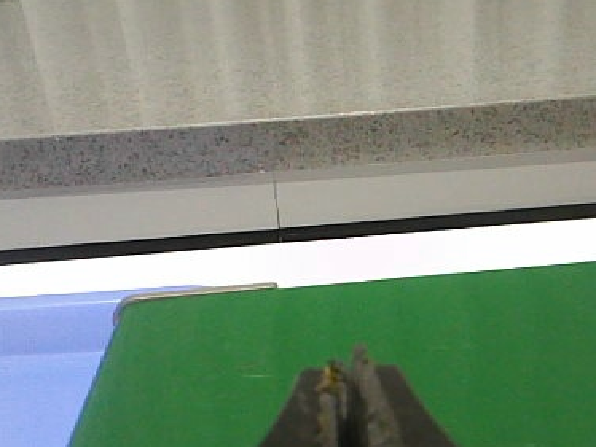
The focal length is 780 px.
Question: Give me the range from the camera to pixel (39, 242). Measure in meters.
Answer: Roughly 0.584 m.

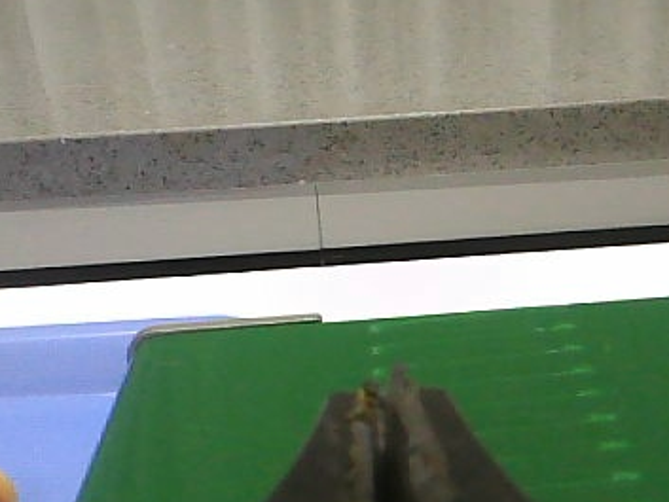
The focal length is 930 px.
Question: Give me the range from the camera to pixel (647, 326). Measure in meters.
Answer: Roughly 0.359 m.

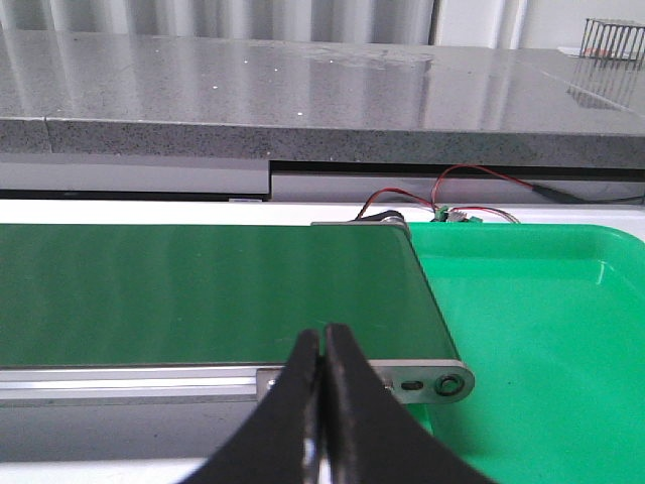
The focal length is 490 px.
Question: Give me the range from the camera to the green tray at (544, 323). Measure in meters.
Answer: Roughly 0.397 m.

